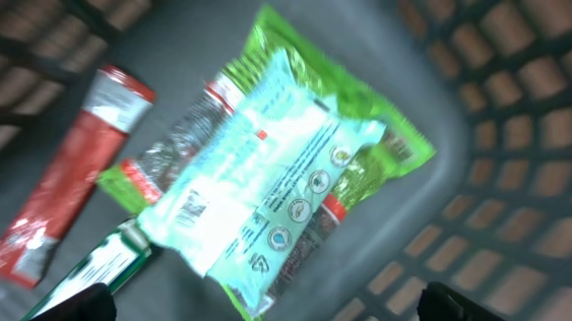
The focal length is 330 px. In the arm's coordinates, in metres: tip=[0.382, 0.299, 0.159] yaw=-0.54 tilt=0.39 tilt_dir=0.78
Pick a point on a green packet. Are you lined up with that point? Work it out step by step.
Green packet: at (109, 265)
Spot straight below the gripper: (251, 234)
Gap right in the picture ≈ -0.083 m
Gap up in the picture ≈ -0.024 m
Picture right, in the arm's axes = (cos(yaw), sin(yaw)) = (cos(-0.54), sin(-0.54)) = (0.858, -0.514)
Picture up, in the arm's axes = (-sin(yaw), cos(yaw)) = (0.514, 0.858)
Move = gap right · picture right + gap up · picture up = -0.083 · (0.858, -0.514) + (-0.024) · (0.514, 0.858) = (-0.084, 0.022) m
Target = tip + move = (0.382, 0.299) + (-0.084, 0.022) = (0.298, 0.321) m
Length of the move = √((-0.084)² + 0.022²) = 0.087 m
Lined up (within 0.02 m)? 0.087 ≥ 0.02, so no
